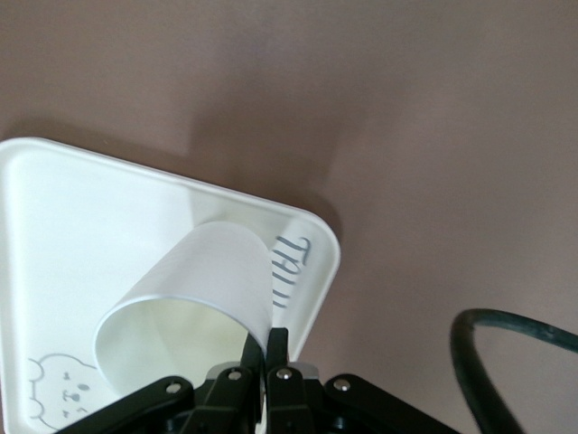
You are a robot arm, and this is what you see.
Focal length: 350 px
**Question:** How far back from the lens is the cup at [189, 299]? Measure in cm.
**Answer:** About 12.9 cm.

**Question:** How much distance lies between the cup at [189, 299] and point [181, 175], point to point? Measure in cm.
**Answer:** About 10.7 cm.

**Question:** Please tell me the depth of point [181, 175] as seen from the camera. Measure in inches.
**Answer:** About 8.4 in.

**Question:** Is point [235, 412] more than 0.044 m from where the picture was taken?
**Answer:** Yes.

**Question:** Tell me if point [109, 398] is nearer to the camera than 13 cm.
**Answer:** No.

